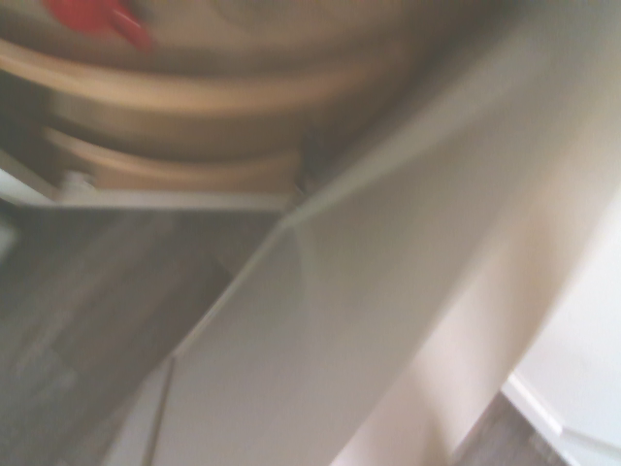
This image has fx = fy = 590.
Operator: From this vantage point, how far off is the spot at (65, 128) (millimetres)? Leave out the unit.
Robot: 752
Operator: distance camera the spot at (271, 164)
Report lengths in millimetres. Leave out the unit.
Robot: 826
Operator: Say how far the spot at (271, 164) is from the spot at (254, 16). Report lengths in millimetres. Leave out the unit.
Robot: 349
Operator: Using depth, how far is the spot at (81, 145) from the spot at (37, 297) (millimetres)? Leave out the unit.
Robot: 249
